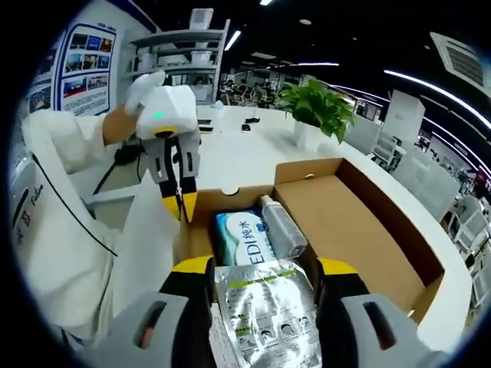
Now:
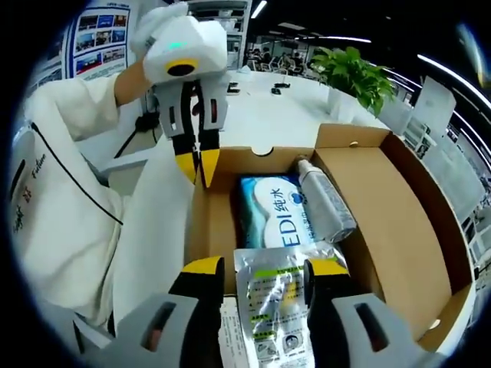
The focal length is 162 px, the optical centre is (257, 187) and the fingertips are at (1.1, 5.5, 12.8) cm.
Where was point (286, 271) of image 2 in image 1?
[254, 281]
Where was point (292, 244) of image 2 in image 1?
[258, 262]
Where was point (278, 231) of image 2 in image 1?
[246, 253]
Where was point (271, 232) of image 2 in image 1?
[241, 254]
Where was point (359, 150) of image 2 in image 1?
[315, 180]
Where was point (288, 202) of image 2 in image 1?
[253, 231]
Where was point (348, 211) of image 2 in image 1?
[300, 233]
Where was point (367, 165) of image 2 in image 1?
[321, 192]
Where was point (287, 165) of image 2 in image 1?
[251, 201]
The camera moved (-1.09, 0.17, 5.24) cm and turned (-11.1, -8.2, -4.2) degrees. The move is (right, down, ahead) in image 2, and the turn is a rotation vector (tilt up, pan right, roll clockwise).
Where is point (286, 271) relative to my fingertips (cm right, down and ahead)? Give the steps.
Match in image 1: (254, 281)
Lens distortion: too large to triangulate
Estimated depth ~ 12.6 cm
Right of the camera ~ 2.5 cm
Down from the camera ~ 7.4 cm
Offset = (right, down, depth) - fingertips = (2.5, 7.4, 12.6) - (1.1, 5.5, 12.8) = (1.4, 1.9, -0.2) cm
Would the fingertips close on that exact spot? no
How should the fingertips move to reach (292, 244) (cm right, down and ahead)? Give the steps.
Match in image 1: (258, 262)
Lens distortion: too large to triangulate
Estimated depth ~ 14.6 cm
Right of the camera ~ 3.4 cm
Down from the camera ~ 5.6 cm
Offset = (right, down, depth) - fingertips = (3.4, 5.6, 14.6) - (1.1, 5.5, 12.8) = (2.3, 0.1, 1.8) cm
Would the fingertips close on that exact spot? no
